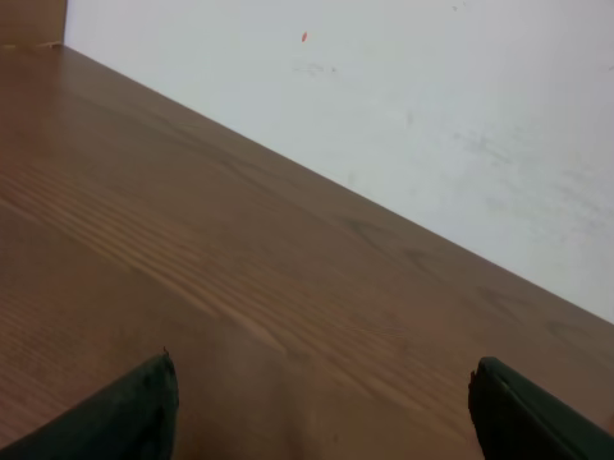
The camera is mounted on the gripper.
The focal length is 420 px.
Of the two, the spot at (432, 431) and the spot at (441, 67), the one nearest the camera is the spot at (432, 431).
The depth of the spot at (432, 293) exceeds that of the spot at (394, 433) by 6.8 inches.
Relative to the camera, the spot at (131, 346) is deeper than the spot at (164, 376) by 7.1 inches.
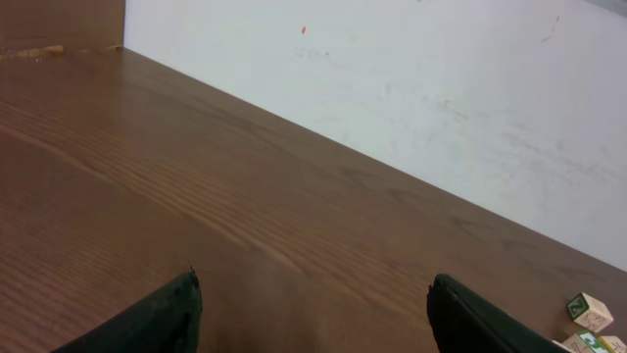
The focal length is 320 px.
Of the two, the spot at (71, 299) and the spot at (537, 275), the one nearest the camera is the spot at (71, 299).
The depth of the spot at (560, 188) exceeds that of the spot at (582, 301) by 5.9 inches.
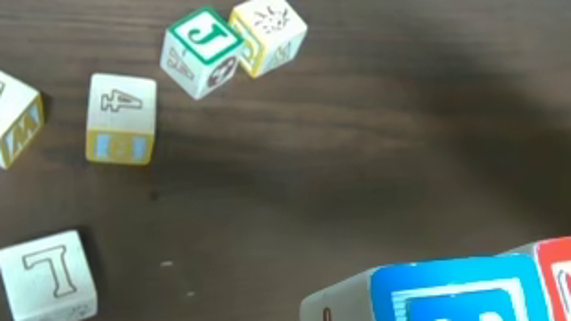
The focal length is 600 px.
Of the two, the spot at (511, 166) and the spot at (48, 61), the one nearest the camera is the spot at (48, 61).
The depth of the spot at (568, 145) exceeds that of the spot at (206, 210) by 3.7 inches.
